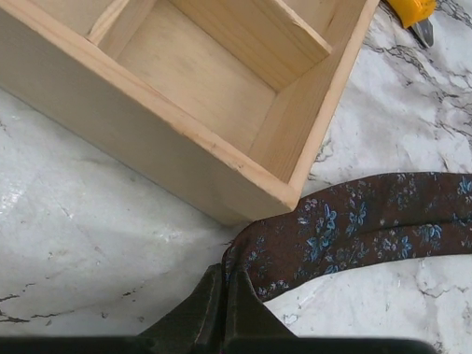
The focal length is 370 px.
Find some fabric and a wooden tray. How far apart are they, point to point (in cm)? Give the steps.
Fabric: at (381, 219), depth ≈ 21.0 cm
Wooden tray: at (211, 95), depth ≈ 17.2 cm
Gap in the image plane ≈ 11.1 cm
Depth gap = 21.0 - 17.2 = 3.8 cm
Distance = √(gap in the image plane² + depth gap²) = √(11.1² + 3.8²) = 11.7 cm
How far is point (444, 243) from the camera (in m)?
0.24
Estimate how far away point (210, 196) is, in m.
0.14
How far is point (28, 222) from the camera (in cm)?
13.3
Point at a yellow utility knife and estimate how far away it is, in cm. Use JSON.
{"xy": [416, 18], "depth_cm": 24.5}
